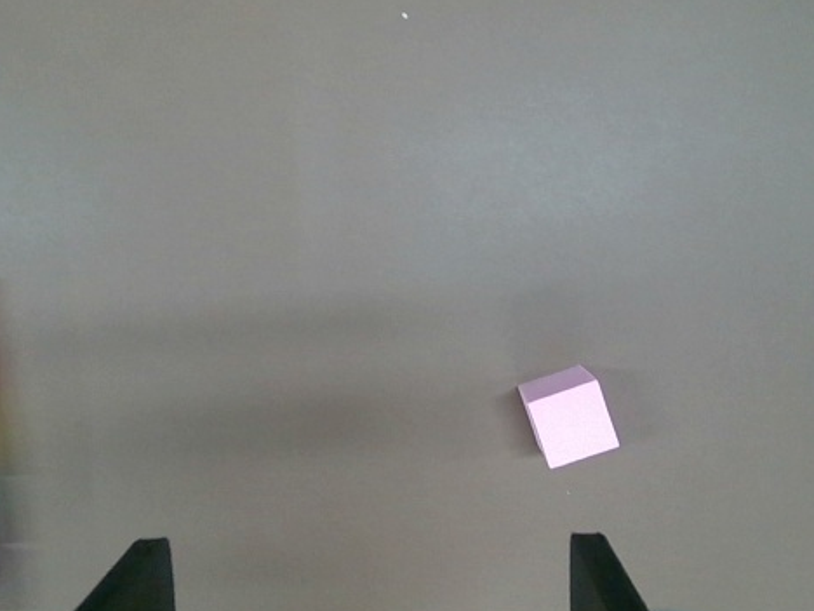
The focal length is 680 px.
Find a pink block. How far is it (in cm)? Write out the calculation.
Location: (569, 416)
Edge pixels: (553, 373), (583, 458)
Size in the image = √((583 - 553)² + (458 - 373)²) = 90 px
Physical size ≈ 7.7 cm
Depth = focal length × physical size / size in the image = 680 × 7.7 / 90 = 58.2 cm
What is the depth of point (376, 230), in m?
0.60
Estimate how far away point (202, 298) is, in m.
0.61
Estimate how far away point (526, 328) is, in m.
0.61
